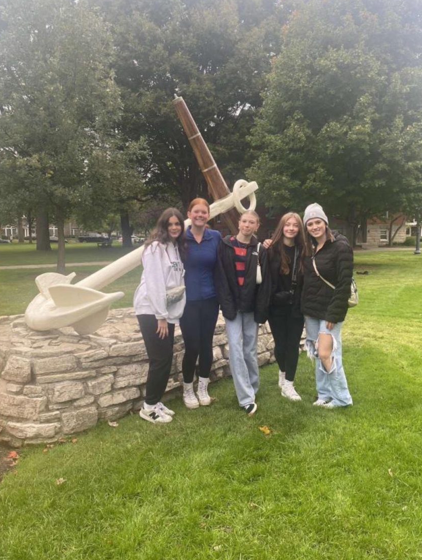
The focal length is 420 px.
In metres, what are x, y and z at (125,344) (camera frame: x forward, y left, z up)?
(4.18, 0.84, -0.63)

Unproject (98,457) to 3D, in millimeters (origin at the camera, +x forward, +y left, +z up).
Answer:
(3420, 898, -1418)

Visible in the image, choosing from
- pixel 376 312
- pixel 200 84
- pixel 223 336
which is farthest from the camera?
pixel 200 84

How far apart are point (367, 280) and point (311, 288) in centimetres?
1096

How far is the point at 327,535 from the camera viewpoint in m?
2.55

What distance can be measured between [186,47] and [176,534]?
20040mm

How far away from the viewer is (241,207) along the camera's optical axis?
5.85m

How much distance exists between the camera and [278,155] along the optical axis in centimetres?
1554

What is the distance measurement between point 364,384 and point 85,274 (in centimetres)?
1230

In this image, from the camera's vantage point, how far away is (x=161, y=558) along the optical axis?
7.95 feet

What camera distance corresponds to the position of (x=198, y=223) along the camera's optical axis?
3.91 metres

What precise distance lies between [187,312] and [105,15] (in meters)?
18.0

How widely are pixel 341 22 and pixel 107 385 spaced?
16756 millimetres

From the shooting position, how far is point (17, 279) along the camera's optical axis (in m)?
14.0

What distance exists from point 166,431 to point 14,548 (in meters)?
1.53

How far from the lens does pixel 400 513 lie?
2.71 meters

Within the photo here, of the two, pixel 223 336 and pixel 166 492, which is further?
pixel 223 336

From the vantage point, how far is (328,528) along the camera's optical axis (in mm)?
2604

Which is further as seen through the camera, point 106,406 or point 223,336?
point 223,336

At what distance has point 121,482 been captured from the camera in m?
3.08

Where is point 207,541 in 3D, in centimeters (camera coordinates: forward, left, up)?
(253, 2, -154)

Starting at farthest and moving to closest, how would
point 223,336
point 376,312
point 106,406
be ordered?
point 376,312, point 223,336, point 106,406

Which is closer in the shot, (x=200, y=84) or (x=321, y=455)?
(x=321, y=455)
